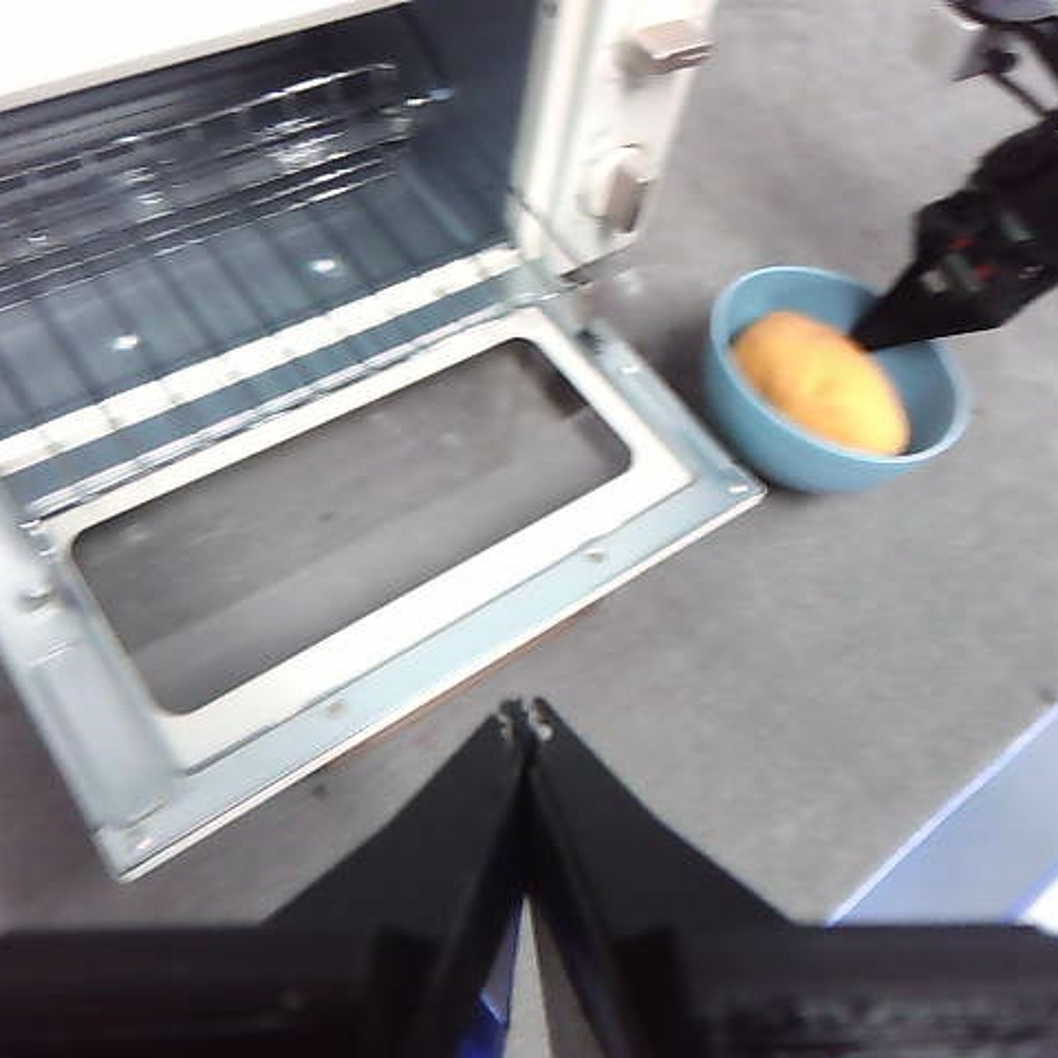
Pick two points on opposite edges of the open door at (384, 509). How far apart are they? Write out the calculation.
Actual size ≈ 28.5 cm
Endpoints: (24, 696), (648, 373)
Apparent size = √((648 − 24)² + (696 − 373)²) = 703 px
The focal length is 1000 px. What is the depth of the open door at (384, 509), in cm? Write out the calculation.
Distance from the camera = focal length × actual size / apparent size = 1000 × 28.5 / 703 = 40.5 cm
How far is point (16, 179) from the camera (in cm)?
45.6
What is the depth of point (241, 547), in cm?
43.2
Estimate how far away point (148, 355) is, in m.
0.434
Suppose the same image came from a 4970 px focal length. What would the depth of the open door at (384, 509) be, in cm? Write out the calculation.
Distance from the camera = focal length × actual size / apparent size = 4970 × 28.5 / 703 = 201.5 cm
